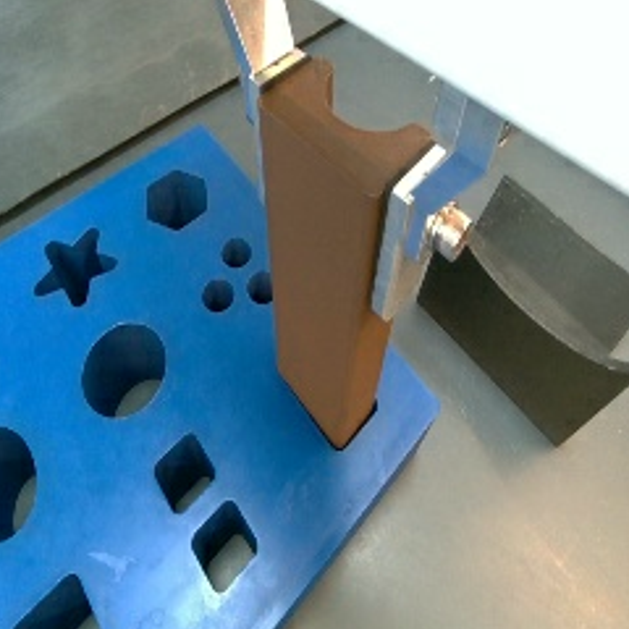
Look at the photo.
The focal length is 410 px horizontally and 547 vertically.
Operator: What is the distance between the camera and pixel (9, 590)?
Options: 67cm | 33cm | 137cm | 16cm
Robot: 16cm
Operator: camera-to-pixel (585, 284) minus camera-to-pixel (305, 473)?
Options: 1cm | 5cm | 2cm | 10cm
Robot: 10cm
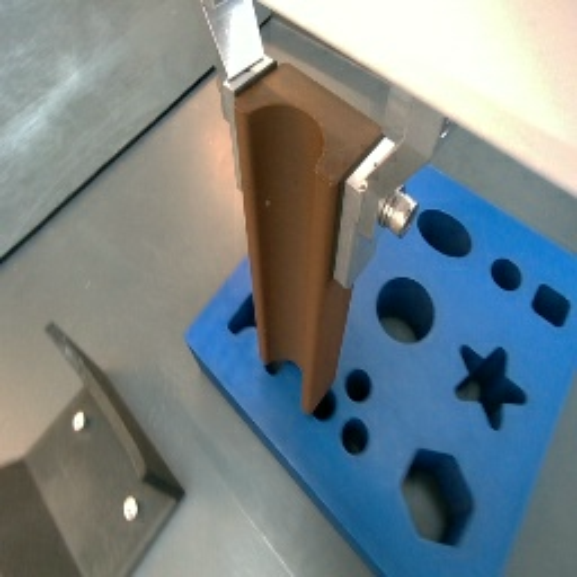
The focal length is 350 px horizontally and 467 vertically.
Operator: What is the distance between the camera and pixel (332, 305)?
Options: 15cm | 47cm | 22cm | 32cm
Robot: 15cm
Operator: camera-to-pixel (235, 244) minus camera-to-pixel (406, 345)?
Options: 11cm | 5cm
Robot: 11cm
